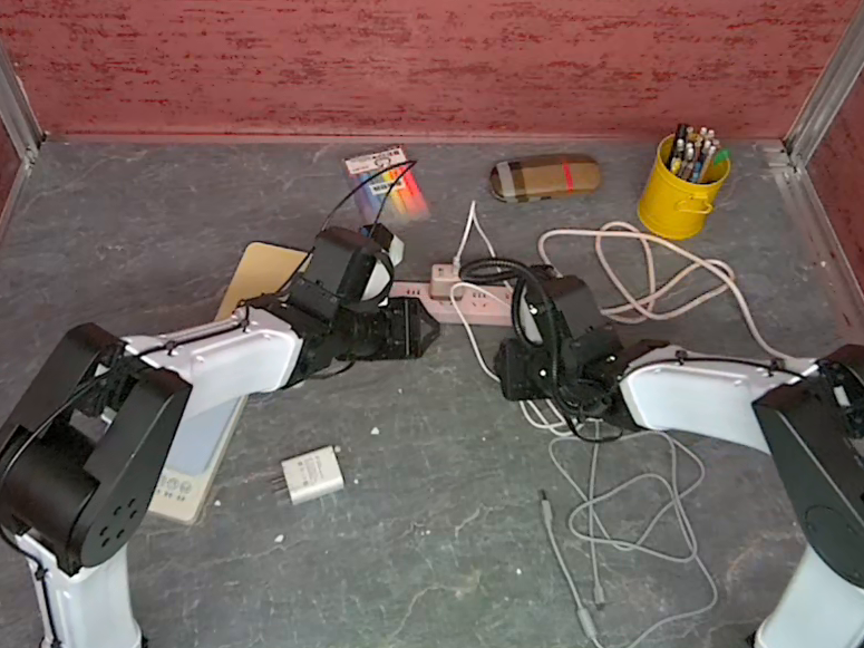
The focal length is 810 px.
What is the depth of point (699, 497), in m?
0.888
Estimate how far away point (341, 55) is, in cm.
113.5
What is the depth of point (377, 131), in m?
1.256
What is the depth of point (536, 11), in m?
1.076
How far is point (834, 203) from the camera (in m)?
1.206
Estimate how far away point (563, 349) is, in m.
0.773
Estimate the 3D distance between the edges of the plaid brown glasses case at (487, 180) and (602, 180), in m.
0.167
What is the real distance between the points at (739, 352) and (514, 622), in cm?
44.0
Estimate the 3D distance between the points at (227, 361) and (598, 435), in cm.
51.3
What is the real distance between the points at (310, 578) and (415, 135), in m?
0.674
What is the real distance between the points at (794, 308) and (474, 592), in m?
0.563
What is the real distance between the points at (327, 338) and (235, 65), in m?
0.566
